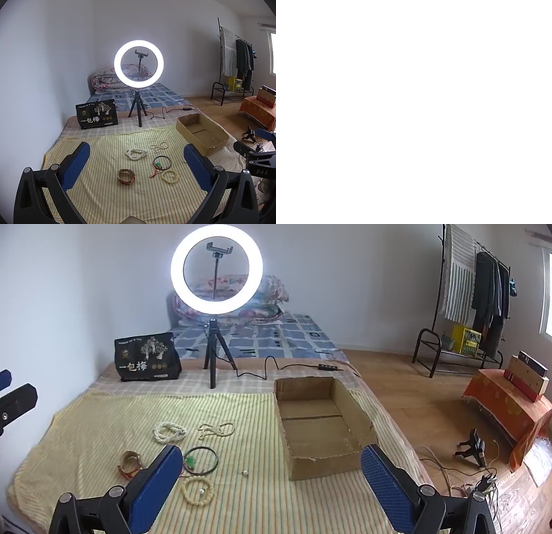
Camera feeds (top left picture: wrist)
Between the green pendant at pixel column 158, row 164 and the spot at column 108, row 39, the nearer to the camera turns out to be the green pendant at pixel column 158, row 164.
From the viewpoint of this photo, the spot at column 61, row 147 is 0.447 metres away.
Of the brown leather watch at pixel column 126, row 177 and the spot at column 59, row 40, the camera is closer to the brown leather watch at pixel column 126, row 177.
